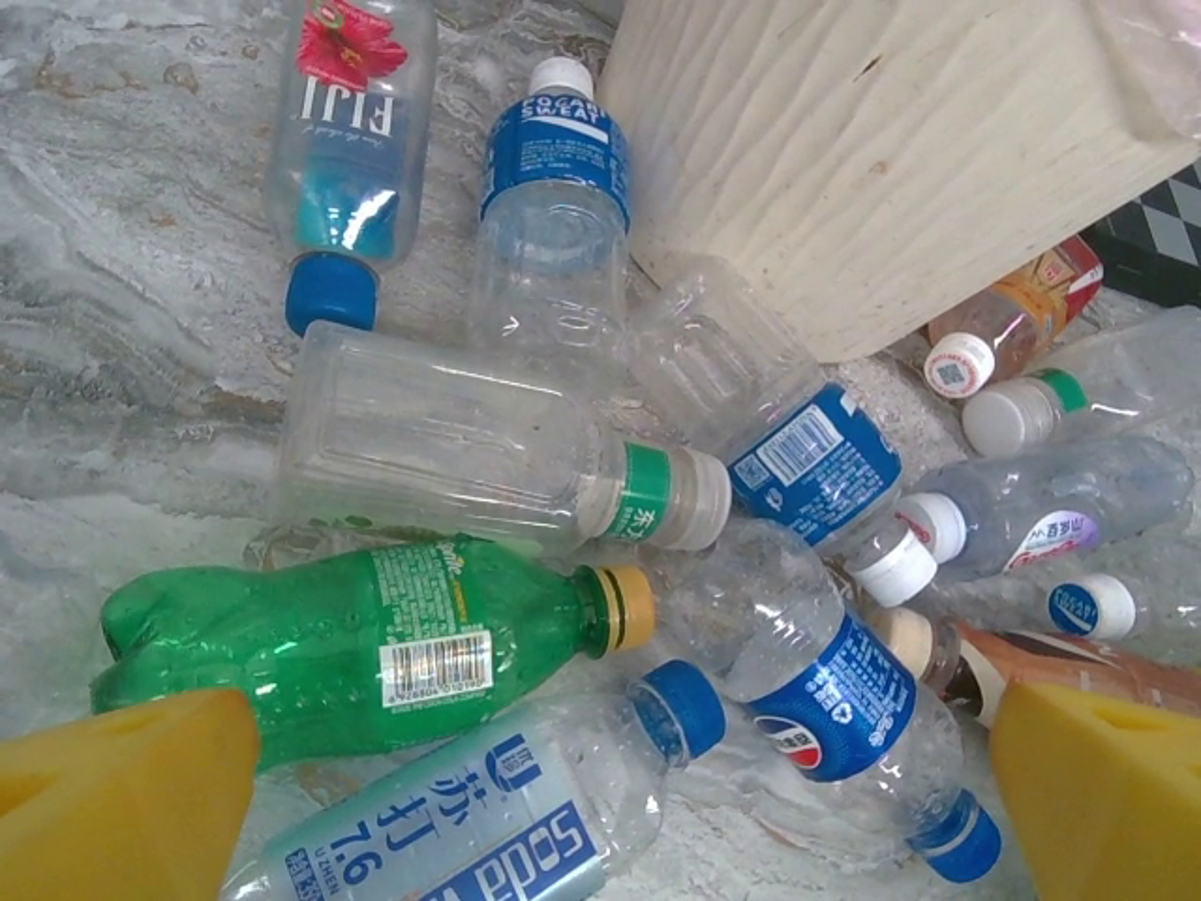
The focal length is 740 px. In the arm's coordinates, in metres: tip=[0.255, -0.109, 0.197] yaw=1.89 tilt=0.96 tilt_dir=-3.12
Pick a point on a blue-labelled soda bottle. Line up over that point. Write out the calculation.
Blue-labelled soda bottle: pixel (470, 826)
Where the gripper would land: (441, 769)
Error right in the image ~ 0.008 m
Error up in the image ~ -0.014 m
Image right, in the arm's axes = (cos(yaw), sin(yaw)) = (cos(1.89), sin(1.89)) = (-0.314, 0.949)
Image up, in the arm's axes = (-sin(yaw), cos(yaw)) = (-0.949, -0.314)
Move = error right * image right + error up * image up = 0.008 * (-0.314, 0.949) + (-0.014) * (-0.949, -0.314) = (0.011, 0.012) m
Target = tip + move = (0.255, -0.109) + (0.011, 0.012) = (0.266, -0.097) m
Distance to move = sqrt(0.011**2 + 0.012**2) = 0.016 m
Lined up already (within 0.02 m)? 0.016 < 0.02, so yes
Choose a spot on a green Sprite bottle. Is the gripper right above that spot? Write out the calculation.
Green Sprite bottle: pixel (357, 648)
Where the gripper would land: (441, 769)
Error right in the image ~ -0.027 m
Error up in the image ~ 0.030 m
Image right, in the arm's axes = (cos(yaw), sin(yaw)) = (cos(1.89), sin(1.89)) = (-0.314, 0.949)
Image up, in the arm's axes = (-sin(yaw), cos(yaw)) = (-0.949, -0.314)
Move = error right * image right + error up * image up = -0.027 * (-0.314, 0.949) + 0.030 * (-0.949, -0.314) = (-0.020, -0.035) m
Target = tip + move = (0.255, -0.109) + (-0.020, -0.035) = (0.235, -0.144) m
Distance to move = sqrt((-0.020)**2 + (-0.035)**2) = 0.040 m
Lined up (within 0.02 m)? 0.040 >= 0.02, so no
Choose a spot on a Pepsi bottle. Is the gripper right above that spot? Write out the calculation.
Pepsi bottle: pixel (826, 676)
Where the gripper would land: (441, 769)
Error right in the image ~ 0.127 m
Error up in the image ~ 0.032 m
Image right, in the arm's axes = (cos(yaw), sin(yaw)) = (cos(1.89), sin(1.89)) = (-0.314, 0.949)
Image up, in the arm's axes = (-sin(yaw), cos(yaw)) = (-0.949, -0.314)
Move = error right * image right + error up * image up = 0.127 * (-0.314, 0.949) + 0.032 * (-0.949, -0.314) = (-0.070, 0.110) m
Target = tip + move = (0.255, -0.109) + (-0.070, 0.110) = (0.185, 0.001) m
Distance to move = sqrt((-0.070)**2 + 0.110**2) = 0.130 m
Lined up (within 0.02 m)? 0.130 >= 0.02, so no
